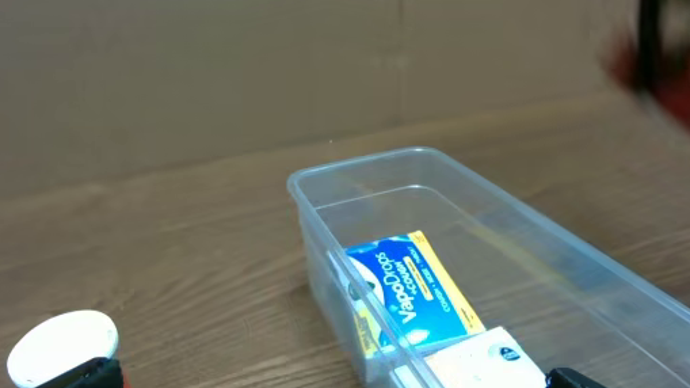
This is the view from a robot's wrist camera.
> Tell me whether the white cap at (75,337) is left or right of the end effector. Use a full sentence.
The lateral correction needed for the white cap at (75,337) is to the left.
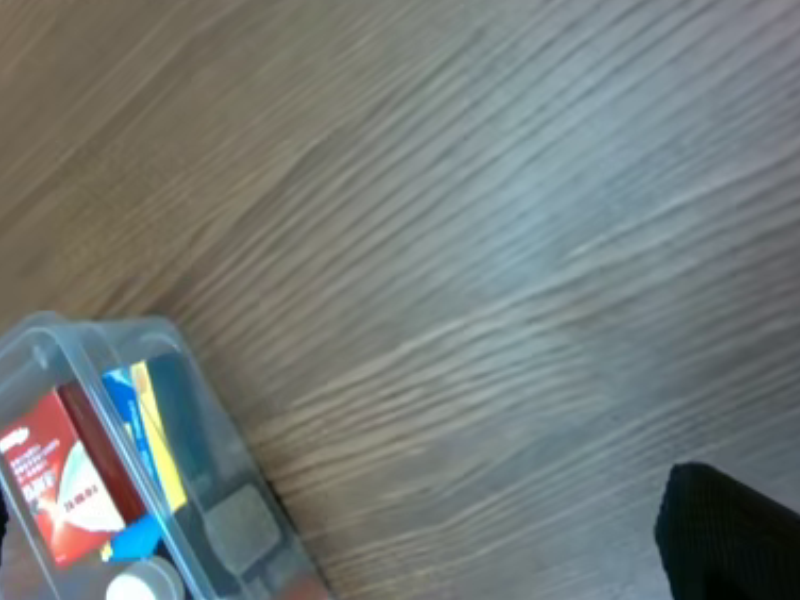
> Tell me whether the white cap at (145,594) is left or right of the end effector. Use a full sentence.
The lateral correction needed for the white cap at (145,594) is to the left.
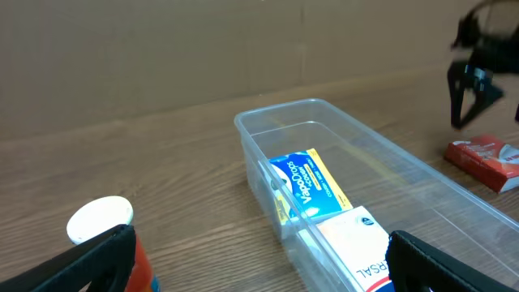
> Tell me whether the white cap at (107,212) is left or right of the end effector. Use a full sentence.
The lateral correction needed for the white cap at (107,212) is to the left.
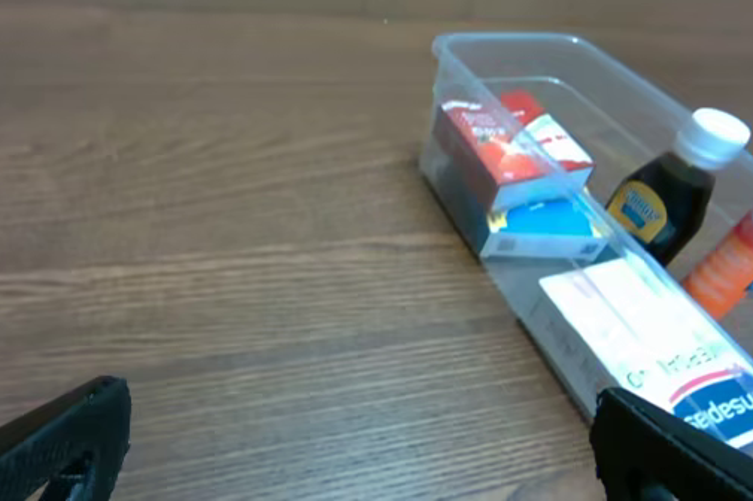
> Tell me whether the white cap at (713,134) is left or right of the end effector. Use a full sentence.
The lateral correction needed for the white cap at (713,134) is to the right.
